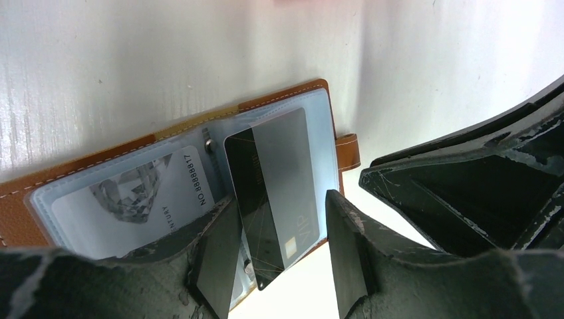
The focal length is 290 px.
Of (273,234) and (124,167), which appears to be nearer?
(124,167)

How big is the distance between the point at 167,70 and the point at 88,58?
28 mm

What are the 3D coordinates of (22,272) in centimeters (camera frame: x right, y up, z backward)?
(-2.9, -1.2, -3.1)

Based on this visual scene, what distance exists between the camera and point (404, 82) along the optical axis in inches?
8.44

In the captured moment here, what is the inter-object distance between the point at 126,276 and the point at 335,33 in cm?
16.7

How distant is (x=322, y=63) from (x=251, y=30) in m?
0.048

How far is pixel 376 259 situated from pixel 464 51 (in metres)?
0.263

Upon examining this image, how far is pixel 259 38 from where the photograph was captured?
0.473 ft

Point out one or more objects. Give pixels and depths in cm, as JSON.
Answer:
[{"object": "white desk", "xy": [133, 54], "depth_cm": 11.5}, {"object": "silvery card", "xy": [279, 180], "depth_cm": 14.5}, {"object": "open card holder", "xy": [279, 95], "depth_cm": 15.6}]

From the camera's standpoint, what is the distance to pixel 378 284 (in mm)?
65

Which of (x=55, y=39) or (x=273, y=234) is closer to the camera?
(x=55, y=39)

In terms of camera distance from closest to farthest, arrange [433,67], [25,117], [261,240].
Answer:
[25,117] → [261,240] → [433,67]

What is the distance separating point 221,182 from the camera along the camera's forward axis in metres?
0.136

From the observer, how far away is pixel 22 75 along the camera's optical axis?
3.86 inches

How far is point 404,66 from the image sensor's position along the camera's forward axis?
21.2 cm

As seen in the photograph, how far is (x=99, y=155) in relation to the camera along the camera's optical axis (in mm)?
113

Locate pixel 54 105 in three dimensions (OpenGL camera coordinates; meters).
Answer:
(-0.085, 0.020, -0.104)

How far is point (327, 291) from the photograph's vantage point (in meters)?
0.207
